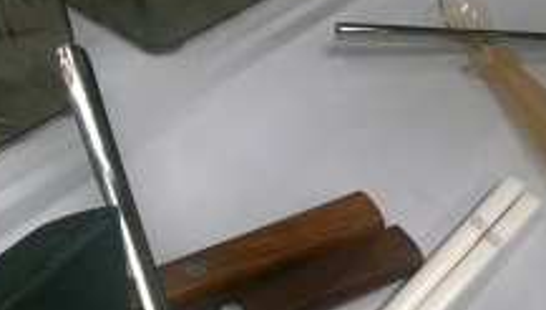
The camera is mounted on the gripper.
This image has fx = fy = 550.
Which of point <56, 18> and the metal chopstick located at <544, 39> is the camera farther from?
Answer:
metal chopstick located at <544, 39>
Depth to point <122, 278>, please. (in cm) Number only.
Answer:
8.5
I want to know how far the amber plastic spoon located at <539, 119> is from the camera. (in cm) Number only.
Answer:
20.9
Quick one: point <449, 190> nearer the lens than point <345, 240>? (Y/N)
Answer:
N
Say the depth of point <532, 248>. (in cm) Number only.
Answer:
17.3
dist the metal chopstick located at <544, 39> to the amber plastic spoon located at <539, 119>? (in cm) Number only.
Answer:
7.9
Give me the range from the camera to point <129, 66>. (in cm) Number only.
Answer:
23.9
